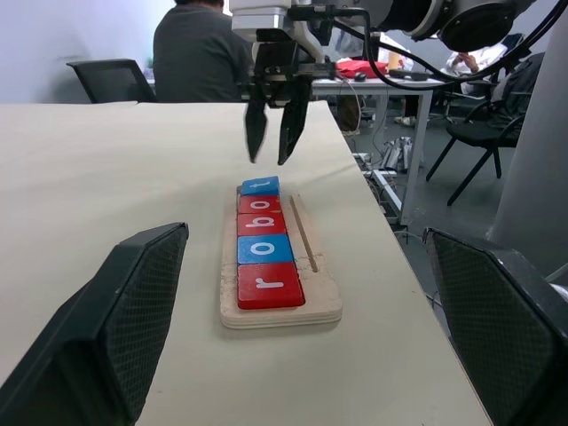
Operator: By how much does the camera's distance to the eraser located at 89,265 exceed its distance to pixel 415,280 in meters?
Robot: I can't tell, because I don't see any eraser.
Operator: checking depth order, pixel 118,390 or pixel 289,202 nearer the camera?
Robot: Pixel 118,390
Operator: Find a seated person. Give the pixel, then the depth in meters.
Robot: 200,49, 0.96 meters
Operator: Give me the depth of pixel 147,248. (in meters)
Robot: 0.08 meters
